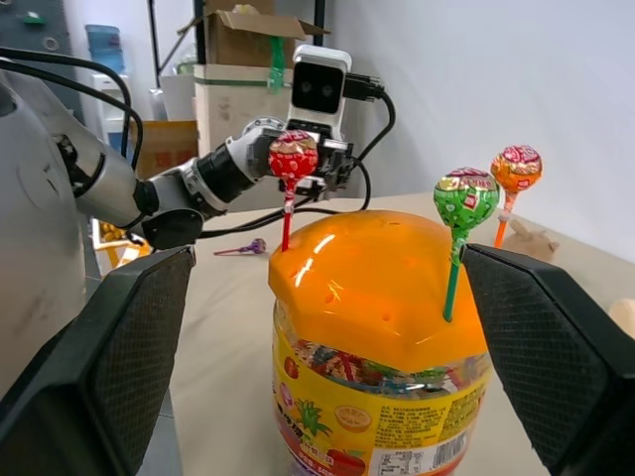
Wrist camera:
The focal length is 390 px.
Give me the range from the camera to the point at (x=381, y=239). Answer in a sentence. Answer: The z-distance from the camera to the point at (x=381, y=239) is 22.2 centimetres.
the depth at the purple-stick lollipop at pixel (x=253, y=247)? Answer in a sentence. Answer: The purple-stick lollipop at pixel (x=253, y=247) lies at roughly 61.1 centimetres from the camera.
Report the depth value at the point at (x=403, y=426). Answer in a sentence. Answer: In this image, the depth of the point at (x=403, y=426) is roughly 20.2 centimetres.
What's the camera depth reading for the point at (x=82, y=198)? Answer in a sentence. Answer: From the look of it, the point at (x=82, y=198) is 34.3 centimetres from the camera.
Checking: how far is the point at (x=129, y=394) from my camera right now? Answer in a sentence. Answer: In camera coordinates, the point at (x=129, y=394) has a depth of 6.6 centimetres.
In three-dimensional space, how far apart are the point at (x=82, y=198) and the point at (x=359, y=399)? Answer in a sentence. Answer: The point at (x=82, y=198) and the point at (x=359, y=399) sit about 29.3 centimetres from each other.
